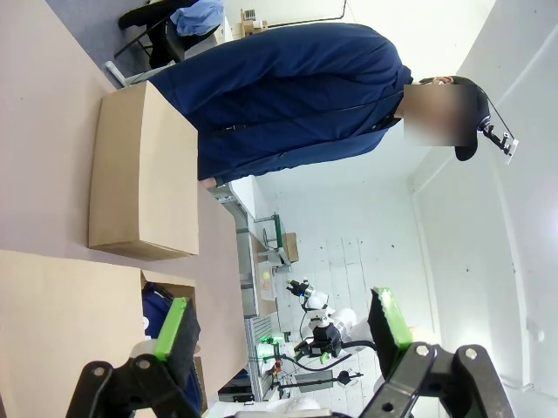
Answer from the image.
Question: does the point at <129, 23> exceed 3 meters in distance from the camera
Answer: no

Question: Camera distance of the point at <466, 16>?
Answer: 1.79 meters

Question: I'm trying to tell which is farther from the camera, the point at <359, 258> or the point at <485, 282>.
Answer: the point at <359, 258>

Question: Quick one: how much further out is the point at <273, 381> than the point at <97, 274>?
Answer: 1.94 meters

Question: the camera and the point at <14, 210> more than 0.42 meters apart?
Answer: no

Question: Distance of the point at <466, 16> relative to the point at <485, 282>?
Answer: 2.25 meters

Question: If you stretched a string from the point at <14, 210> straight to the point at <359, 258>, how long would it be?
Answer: 3.73 meters

